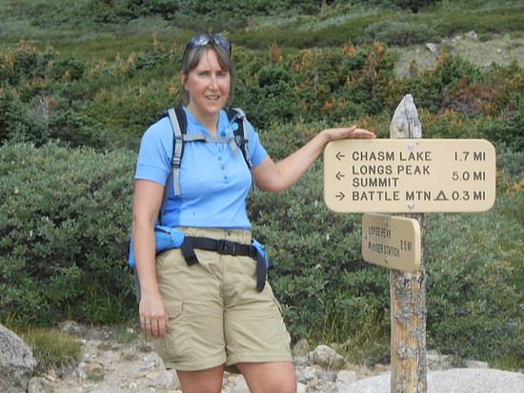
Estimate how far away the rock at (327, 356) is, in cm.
607.8
